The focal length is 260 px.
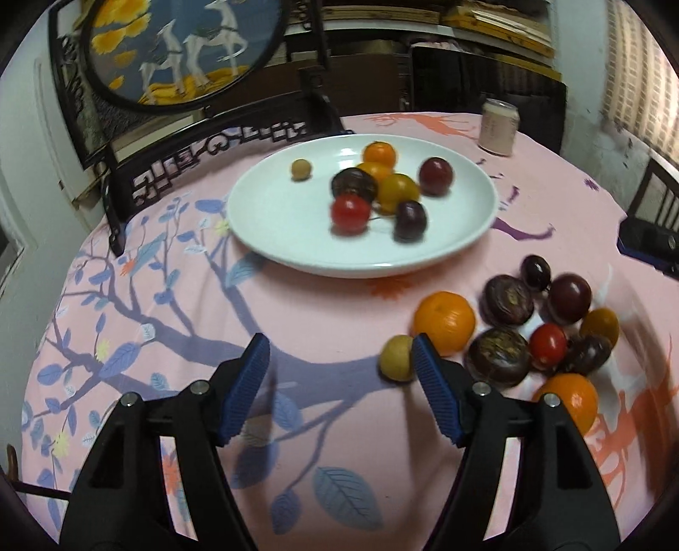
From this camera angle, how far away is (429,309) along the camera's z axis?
0.138 meters

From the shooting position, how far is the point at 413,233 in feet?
0.631

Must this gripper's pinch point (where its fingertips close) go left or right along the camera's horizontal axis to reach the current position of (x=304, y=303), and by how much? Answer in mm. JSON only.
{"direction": "left", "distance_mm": 24}

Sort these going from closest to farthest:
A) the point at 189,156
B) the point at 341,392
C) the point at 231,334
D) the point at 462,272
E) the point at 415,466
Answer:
the point at 415,466, the point at 341,392, the point at 231,334, the point at 462,272, the point at 189,156

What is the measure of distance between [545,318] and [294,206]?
0.250 m

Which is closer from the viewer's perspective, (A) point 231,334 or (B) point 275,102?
(A) point 231,334

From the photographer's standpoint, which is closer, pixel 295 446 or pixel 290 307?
pixel 295 446

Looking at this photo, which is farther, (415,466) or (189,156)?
(189,156)

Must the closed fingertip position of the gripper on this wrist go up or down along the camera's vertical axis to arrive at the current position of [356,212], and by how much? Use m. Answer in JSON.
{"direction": "up", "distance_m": 0.078}

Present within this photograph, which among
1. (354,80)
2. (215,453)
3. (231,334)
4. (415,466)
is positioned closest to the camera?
(215,453)

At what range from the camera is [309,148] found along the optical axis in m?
0.313

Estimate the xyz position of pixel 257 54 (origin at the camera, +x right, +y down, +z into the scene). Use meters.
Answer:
(-0.118, -0.312, 0.269)

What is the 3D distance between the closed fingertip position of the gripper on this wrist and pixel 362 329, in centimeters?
3.4

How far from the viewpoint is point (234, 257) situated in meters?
0.213

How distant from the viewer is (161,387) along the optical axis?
135 mm

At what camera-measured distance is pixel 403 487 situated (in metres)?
0.093

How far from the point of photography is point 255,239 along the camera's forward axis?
191 mm

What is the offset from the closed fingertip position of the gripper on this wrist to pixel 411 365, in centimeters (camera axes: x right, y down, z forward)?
(3.8, 1.6, -0.5)

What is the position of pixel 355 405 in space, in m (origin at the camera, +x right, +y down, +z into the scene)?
(0.009, 0.074, 0.128)

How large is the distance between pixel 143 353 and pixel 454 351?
0.722 ft

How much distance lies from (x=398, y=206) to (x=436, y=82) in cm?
279.2

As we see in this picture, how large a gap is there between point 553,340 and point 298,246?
7.79 inches

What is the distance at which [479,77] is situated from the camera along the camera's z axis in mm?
1539

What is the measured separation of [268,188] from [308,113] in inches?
7.87

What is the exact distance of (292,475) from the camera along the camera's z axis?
0.101m

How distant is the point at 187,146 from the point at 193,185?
0.060 metres

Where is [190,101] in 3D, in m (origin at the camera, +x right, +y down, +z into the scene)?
(-0.201, -0.228, 0.256)
